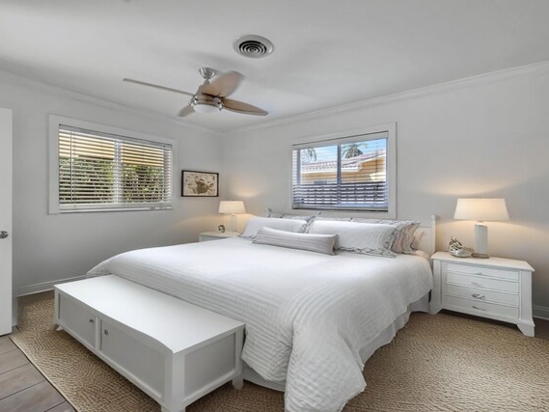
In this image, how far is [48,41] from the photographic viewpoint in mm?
2459

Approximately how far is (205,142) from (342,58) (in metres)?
3.16

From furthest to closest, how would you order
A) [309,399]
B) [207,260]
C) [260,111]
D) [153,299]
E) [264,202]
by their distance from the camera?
[264,202]
[260,111]
[207,260]
[153,299]
[309,399]

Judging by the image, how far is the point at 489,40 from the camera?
232 cm

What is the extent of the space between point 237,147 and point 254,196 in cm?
97

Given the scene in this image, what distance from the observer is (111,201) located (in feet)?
13.4

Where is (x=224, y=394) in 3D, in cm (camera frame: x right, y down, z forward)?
(-30, 111, 175)

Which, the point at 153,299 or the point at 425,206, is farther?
the point at 425,206

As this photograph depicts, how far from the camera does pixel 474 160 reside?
306 cm

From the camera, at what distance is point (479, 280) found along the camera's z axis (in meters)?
2.65

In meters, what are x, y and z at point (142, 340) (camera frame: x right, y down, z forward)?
(-0.73, 0.74, 1.64)

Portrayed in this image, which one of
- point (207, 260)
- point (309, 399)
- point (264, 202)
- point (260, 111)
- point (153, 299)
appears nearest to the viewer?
point (309, 399)

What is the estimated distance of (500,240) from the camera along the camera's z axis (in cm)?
294

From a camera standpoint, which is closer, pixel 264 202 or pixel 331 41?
pixel 331 41

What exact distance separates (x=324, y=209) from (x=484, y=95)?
224 cm

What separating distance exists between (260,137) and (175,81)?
1969 millimetres

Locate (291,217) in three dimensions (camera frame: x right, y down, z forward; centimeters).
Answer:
(24, 16, 409)

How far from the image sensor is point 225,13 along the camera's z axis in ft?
6.70

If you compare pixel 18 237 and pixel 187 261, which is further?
pixel 18 237

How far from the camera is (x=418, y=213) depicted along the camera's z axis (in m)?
3.41

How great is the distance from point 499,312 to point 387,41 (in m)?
2.51

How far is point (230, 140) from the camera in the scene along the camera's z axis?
539 centimetres

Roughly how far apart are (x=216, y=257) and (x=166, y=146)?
266cm
